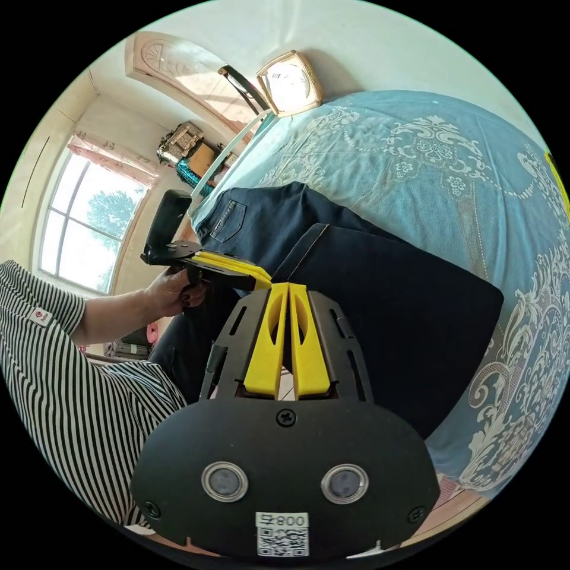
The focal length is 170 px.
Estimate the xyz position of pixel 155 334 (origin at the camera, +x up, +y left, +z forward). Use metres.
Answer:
(-0.976, 2.887, 2.939)

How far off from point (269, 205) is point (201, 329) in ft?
1.38

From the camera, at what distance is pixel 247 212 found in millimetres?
536

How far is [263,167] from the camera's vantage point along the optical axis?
0.66 m

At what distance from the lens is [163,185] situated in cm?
227.8

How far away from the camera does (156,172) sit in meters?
2.04

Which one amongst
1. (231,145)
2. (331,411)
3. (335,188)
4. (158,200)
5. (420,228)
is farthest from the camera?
(158,200)

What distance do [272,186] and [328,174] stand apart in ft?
0.77

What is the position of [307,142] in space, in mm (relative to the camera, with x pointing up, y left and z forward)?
(611, -84, 531)

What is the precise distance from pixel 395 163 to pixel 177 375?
78.3 cm

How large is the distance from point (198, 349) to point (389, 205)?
579 mm

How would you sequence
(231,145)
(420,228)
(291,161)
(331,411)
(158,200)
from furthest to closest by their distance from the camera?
(158,200), (231,145), (291,161), (420,228), (331,411)

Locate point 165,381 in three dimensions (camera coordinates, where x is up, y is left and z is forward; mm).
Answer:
(-230, 307, 318)

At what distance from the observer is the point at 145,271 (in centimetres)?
285.4

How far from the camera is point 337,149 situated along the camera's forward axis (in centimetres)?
42.1

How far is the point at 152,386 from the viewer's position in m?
0.27

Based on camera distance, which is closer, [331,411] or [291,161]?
[331,411]

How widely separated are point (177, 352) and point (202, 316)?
0.13m

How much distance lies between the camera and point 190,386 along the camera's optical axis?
0.34m

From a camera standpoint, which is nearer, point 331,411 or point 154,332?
point 331,411

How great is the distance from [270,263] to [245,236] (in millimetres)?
169

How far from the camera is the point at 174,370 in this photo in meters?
0.35

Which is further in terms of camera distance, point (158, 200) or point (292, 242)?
point (158, 200)
